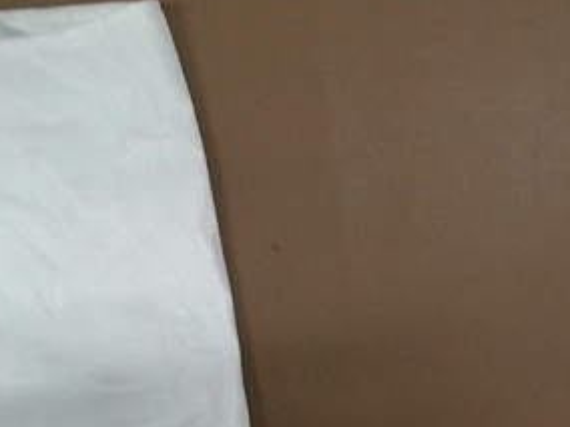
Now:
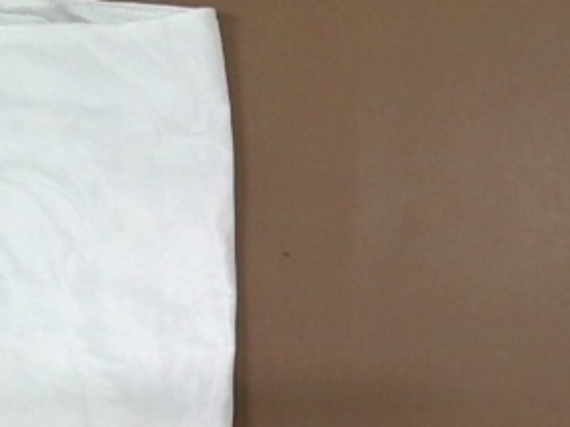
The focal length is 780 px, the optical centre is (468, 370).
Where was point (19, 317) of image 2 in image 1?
[16, 353]
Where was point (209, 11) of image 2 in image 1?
[153, 2]
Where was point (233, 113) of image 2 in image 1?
[196, 107]
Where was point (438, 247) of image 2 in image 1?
[431, 215]
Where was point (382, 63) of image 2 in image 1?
[342, 29]
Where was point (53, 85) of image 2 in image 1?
[5, 107]
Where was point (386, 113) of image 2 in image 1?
[355, 82]
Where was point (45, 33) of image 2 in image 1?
out of view
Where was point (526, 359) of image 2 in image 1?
[539, 318]
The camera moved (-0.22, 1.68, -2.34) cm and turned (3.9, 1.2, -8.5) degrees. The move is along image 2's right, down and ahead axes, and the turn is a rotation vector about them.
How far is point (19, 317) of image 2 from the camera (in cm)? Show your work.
In image 1: (16, 353)
Lens distortion: small
With the camera's turn undone = (16, 353) rotated by (-3.9, -1.2, 8.5) degrees = (-1, 337)
Shift in x = -1 - 19 = -20 px
Pixels from centre = -1 - 468 = -469 px
Depth = (focal length * move right - pixels from centre * move ahead) / shift = (780 * (-0.22) - (-469) * (-2.34)) / (-20) = (-171.6 - 1097.46) / (-20) = -1269.06 / (-20) = 63.5 cm
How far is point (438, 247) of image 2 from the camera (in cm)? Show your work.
In image 1: (431, 215)
Lens distortion: small
With the camera's turn undone = (431, 215) rotated by (-3.9, -1.2, 8.5) degrees = (434, 264)
Shift in y = 264 - 247 = 17 px
Pixels from centre = 264 - 370 = -106 px
Depth = (focal length * move down - pixels from centre * move ahead) / shift = (780 * 1.68 - (-106) * (-2.34)) / 17 = (1310.4 - 248.04) / 17 = 1062.36 / 17 = 62.5 cm
